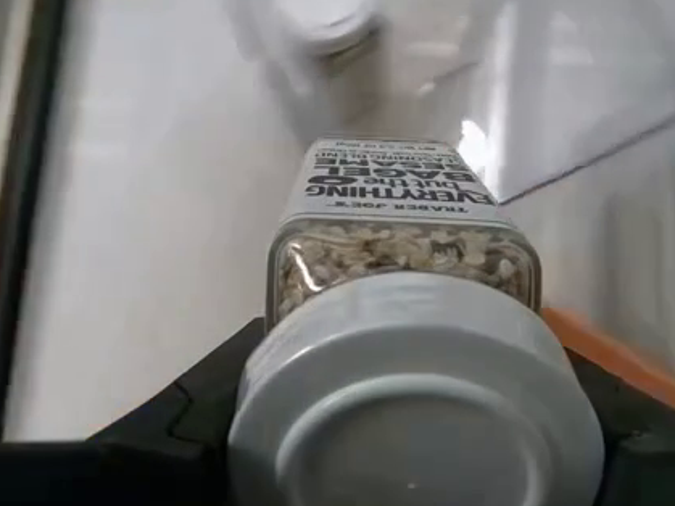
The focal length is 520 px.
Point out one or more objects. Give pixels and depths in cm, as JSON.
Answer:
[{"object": "silver-white lid", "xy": [419, 434], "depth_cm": 5.9}]

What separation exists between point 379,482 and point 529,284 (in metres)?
0.03

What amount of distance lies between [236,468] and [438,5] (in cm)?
35.2

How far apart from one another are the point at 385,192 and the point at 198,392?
44 mm

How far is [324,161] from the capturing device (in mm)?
110

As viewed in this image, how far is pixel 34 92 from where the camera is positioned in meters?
0.36

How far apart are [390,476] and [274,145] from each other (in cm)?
30.9

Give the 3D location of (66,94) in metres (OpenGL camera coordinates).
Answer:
(-0.193, 0.113, -0.368)

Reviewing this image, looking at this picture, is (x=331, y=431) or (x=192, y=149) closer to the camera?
(x=331, y=431)

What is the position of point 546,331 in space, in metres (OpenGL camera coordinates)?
(0.026, -0.010, -0.065)

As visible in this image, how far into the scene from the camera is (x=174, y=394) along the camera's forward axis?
7.0 cm

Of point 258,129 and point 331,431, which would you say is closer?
point 331,431

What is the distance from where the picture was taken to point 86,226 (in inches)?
14.14

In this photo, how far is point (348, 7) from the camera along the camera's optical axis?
233 millimetres

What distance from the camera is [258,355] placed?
0.225ft

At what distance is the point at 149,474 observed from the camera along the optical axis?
0.146ft

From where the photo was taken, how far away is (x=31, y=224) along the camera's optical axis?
36.3 cm

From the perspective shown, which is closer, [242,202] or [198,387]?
[198,387]
